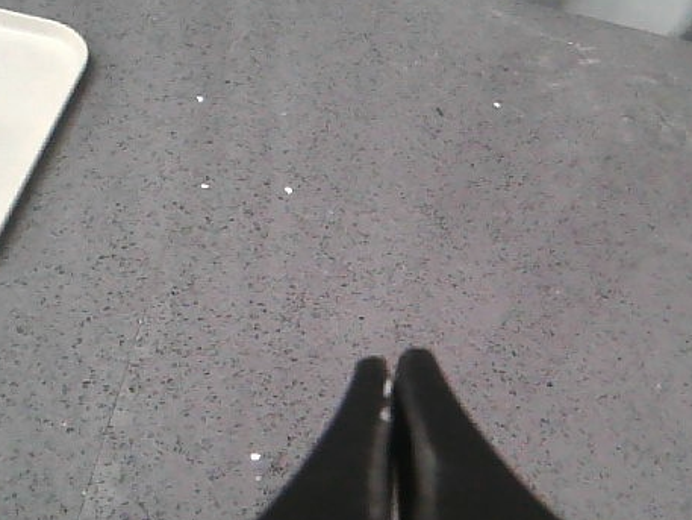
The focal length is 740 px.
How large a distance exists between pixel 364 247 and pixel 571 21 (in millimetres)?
368

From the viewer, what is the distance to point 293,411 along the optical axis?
0.398 metres

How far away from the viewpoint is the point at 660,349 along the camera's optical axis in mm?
471

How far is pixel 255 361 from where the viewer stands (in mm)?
410

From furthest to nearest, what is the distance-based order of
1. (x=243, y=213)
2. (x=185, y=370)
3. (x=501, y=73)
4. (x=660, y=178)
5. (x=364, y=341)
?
(x=501, y=73), (x=660, y=178), (x=243, y=213), (x=364, y=341), (x=185, y=370)

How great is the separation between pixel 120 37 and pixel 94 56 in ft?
0.095

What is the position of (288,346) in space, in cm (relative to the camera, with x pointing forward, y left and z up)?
(41.9, 3.2, -4.7)

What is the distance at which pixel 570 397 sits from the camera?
17.17 inches

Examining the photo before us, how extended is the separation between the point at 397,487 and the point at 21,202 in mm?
400

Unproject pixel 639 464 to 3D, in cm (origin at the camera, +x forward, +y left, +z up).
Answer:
(41.9, -16.4, -11.4)

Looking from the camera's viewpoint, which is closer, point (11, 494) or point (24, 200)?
point (11, 494)

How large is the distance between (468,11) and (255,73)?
0.229 meters

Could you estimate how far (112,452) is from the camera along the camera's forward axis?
14.47 inches

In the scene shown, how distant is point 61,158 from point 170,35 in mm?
145

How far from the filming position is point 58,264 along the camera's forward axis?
0.421m

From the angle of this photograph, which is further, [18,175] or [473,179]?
[473,179]

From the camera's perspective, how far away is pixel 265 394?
1.311 feet

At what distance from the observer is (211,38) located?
56.2cm

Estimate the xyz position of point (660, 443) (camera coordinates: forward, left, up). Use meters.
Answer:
(0.430, -0.181, -0.105)

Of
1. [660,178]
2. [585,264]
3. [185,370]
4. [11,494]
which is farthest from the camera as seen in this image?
[660,178]

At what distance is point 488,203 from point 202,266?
20.4cm

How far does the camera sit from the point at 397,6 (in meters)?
0.641

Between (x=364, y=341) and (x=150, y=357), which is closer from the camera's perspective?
(x=150, y=357)
